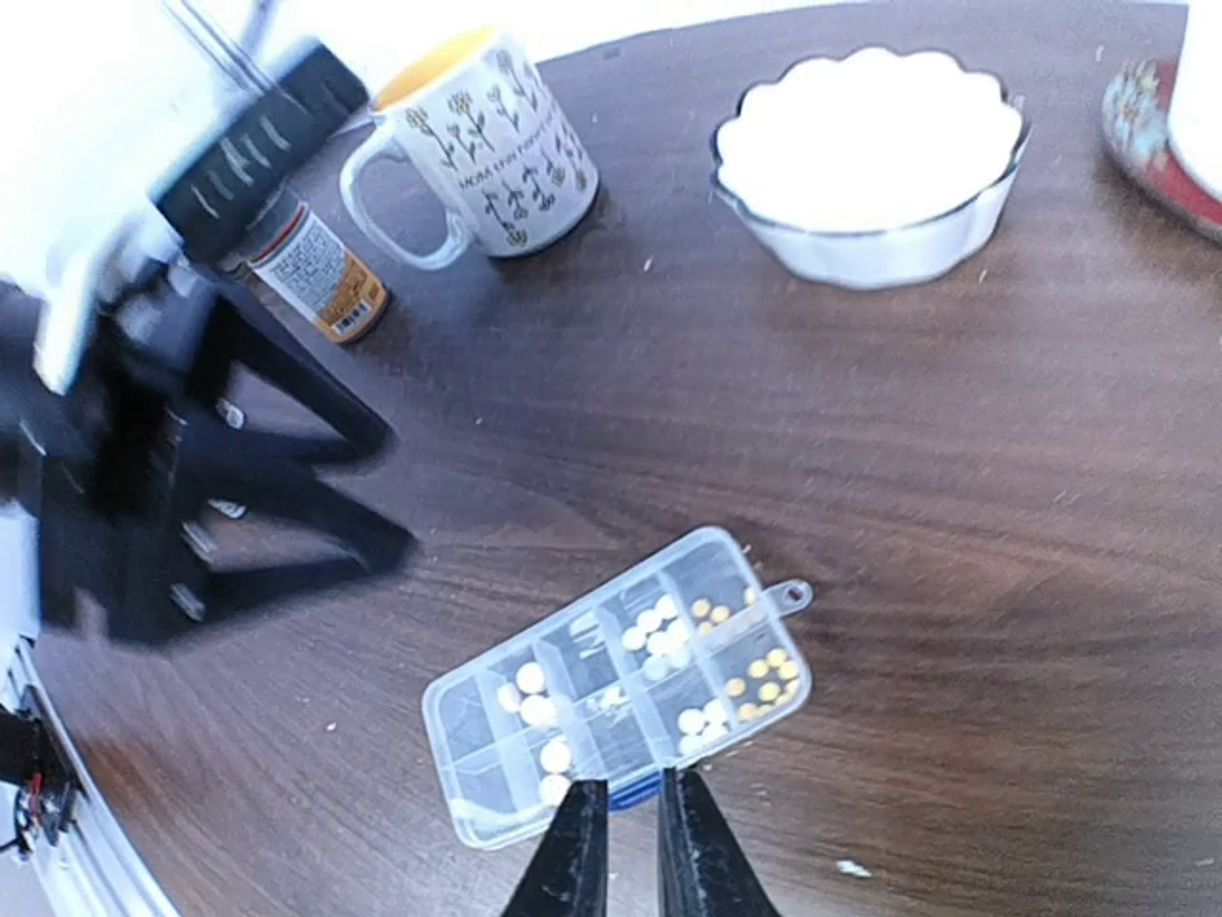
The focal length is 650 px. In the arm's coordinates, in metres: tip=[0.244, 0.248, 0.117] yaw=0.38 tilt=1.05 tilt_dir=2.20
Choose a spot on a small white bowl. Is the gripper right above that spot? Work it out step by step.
Small white bowl: at (867, 163)
Where the gripper would land: (630, 801)
Error right in the picture ≈ 0.087 m
Error up in the picture ≈ 0.245 m
Picture right, in the arm's axes = (cos(yaw), sin(yaw)) = (cos(0.38), sin(0.38)) = (0.929, 0.371)
Picture up, in the arm's axes = (-sin(yaw), cos(yaw)) = (-0.371, 0.929)
Move = error right · picture right + error up · picture up = 0.087 · (0.929, 0.371) + 0.245 · (-0.371, 0.929) = (-0.010, 0.260) m
Target = tip + move = (0.244, 0.248) + (-0.010, 0.260) = (0.234, 0.508) m
Distance to move = √((-0.010)² + 0.260²) = 0.260 m
Lined up (within 0.02 m)? 0.260 ≥ 0.02, so no
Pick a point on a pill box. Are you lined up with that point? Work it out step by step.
Pill box: at (669, 663)
Where the gripper would land: (630, 801)
Error right in the picture ≈ -0.029 m (as if seen from straight overhead; perspective puts the point's pixel right of the landing spot)
Error up in the picture ≈ 0.050 m
Picture right, in the arm's axes = (cos(yaw), sin(yaw)) = (cos(0.38), sin(0.38)) = (0.929, 0.371)
Picture up, in the arm's axes = (-sin(yaw), cos(yaw)) = (-0.371, 0.929)
Move = error right · picture right + error up · picture up = -0.029 · (0.929, 0.371) + 0.050 · (-0.371, 0.929) = (-0.045, 0.036) m
Target = tip + move = (0.244, 0.248) + (-0.045, 0.036) = (0.199, 0.284) m
Distance to move = √((-0.045)² + 0.036²) = 0.058 m
Lined up (within 0.02 m)? 0.058 ≥ 0.02, so no
